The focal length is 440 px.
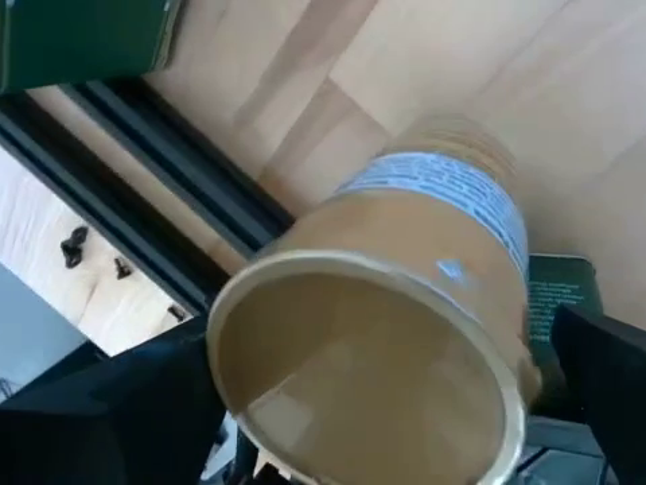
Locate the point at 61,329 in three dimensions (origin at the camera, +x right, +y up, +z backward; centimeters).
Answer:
(-112.5, -37.5, -192.8)

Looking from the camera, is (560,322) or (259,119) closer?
(560,322)

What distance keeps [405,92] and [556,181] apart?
6.4cm

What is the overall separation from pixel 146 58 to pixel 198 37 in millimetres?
23

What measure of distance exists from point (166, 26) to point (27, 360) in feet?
8.251

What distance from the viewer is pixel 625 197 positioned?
0.147 m

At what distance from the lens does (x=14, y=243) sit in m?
0.305

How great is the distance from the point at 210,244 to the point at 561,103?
0.172m

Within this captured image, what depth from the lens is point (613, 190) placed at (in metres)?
0.148

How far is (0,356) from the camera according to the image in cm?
227.0

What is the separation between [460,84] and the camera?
0.153 m

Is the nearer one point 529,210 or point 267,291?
point 267,291

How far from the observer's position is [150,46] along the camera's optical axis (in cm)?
17.7

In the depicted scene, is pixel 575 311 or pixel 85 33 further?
pixel 85 33

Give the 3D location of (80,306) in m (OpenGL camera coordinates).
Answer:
(-0.166, -0.044, -0.307)

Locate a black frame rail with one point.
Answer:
(171,190)

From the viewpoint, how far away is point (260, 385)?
0.093m

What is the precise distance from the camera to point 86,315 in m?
0.310
